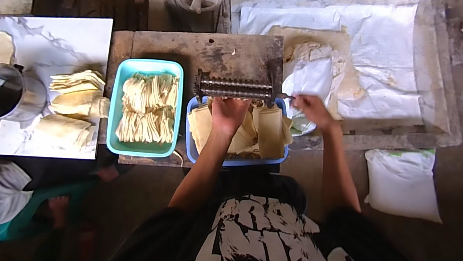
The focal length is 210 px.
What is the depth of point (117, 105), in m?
0.677
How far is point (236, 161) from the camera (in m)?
0.579
